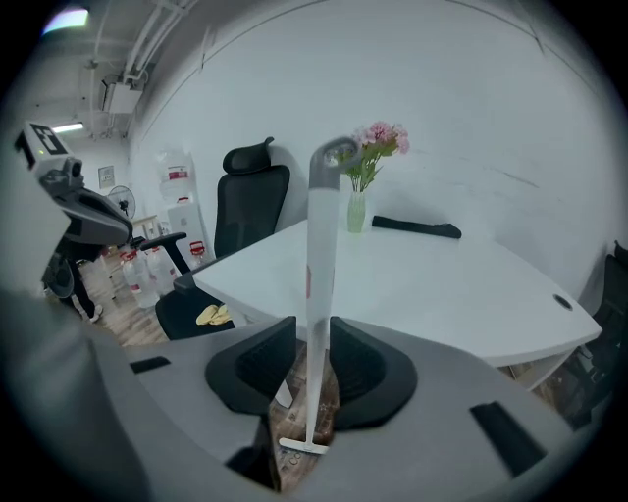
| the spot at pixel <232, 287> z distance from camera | 20.2cm |
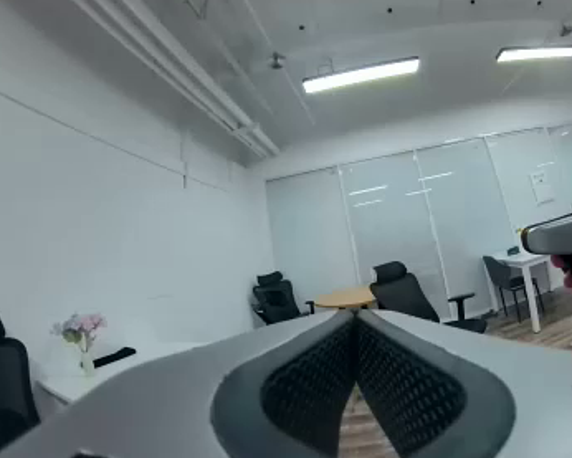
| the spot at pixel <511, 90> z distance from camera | 244.0cm |
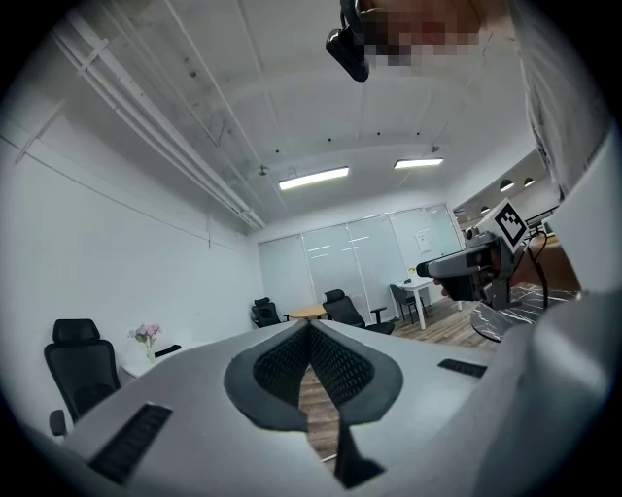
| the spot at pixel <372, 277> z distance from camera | 305.7cm |
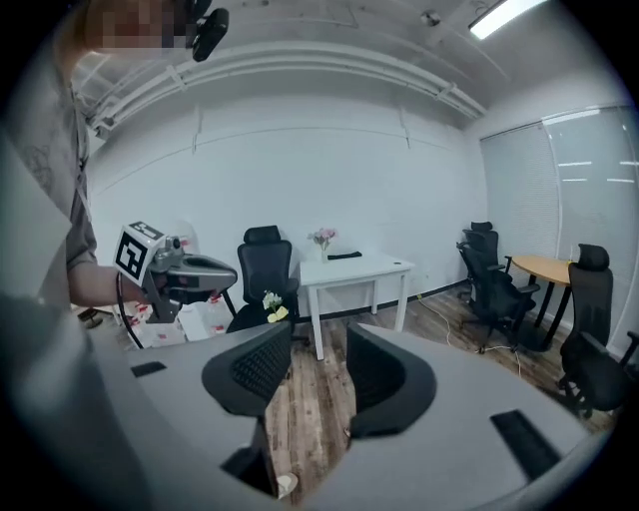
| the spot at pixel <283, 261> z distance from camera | 136.4cm |
